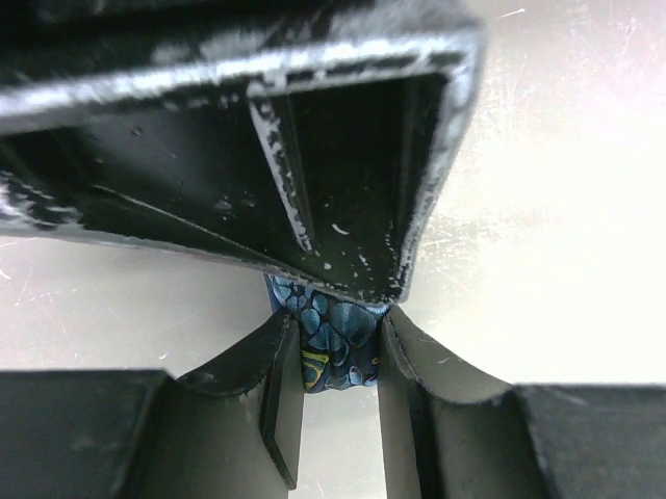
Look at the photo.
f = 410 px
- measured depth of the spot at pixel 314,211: 78 mm.
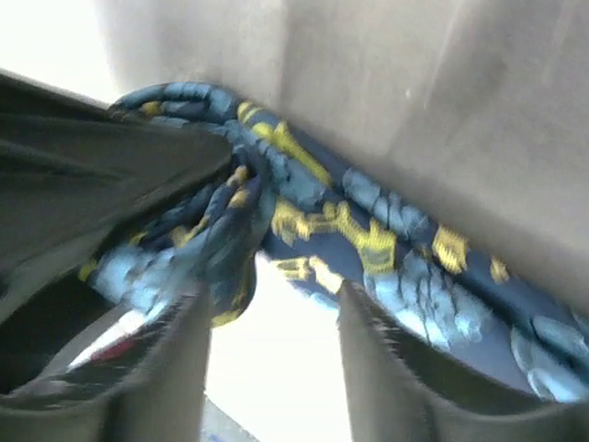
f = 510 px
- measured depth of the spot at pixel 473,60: 108 mm.
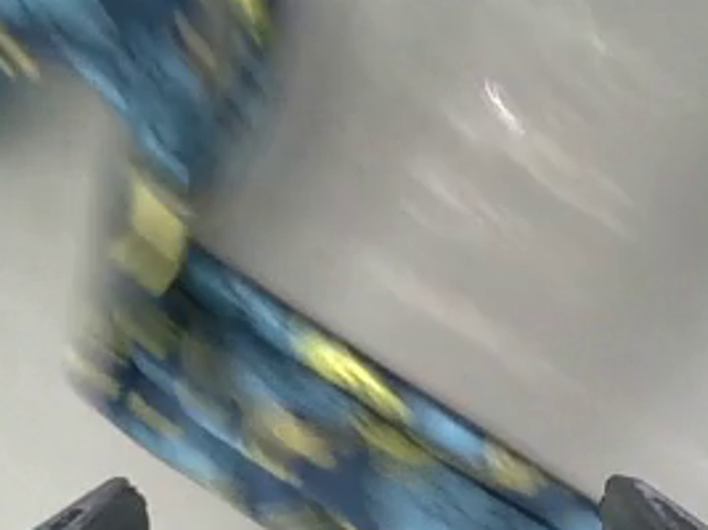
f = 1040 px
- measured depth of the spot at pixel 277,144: 324 mm.
